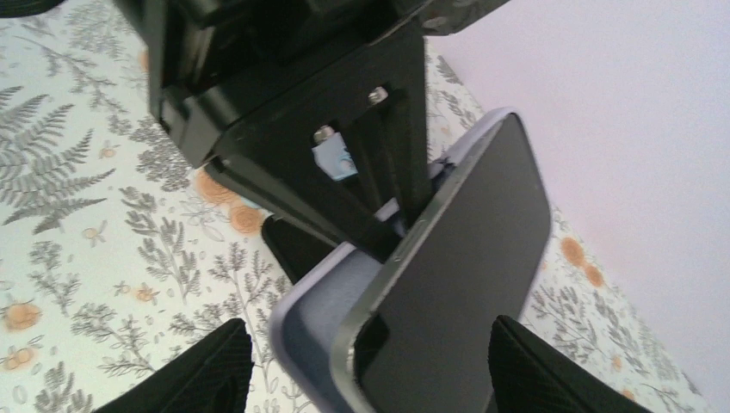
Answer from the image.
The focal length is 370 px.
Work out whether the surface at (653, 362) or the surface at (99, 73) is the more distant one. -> surface at (653, 362)
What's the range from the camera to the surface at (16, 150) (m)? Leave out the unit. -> 0.284
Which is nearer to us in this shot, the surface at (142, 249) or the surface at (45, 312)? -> surface at (45, 312)
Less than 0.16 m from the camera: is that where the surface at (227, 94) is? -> Yes
